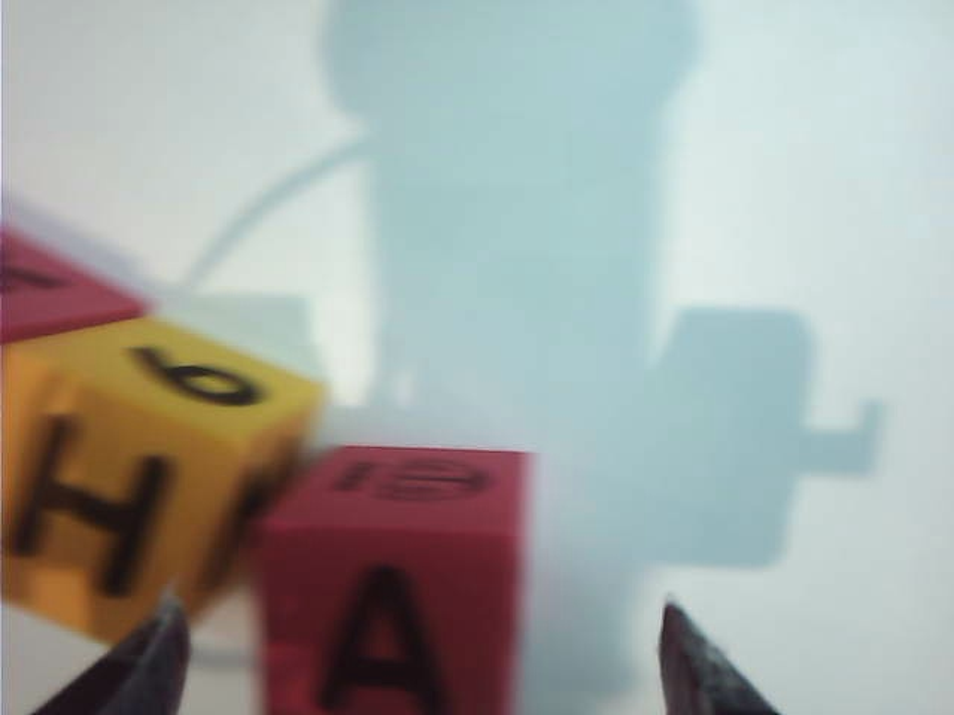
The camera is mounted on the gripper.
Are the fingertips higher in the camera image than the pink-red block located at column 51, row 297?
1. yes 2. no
2
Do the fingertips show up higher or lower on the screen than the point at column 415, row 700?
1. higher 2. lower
1
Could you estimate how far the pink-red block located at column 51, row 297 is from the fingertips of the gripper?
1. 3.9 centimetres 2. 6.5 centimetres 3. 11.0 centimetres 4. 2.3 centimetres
3
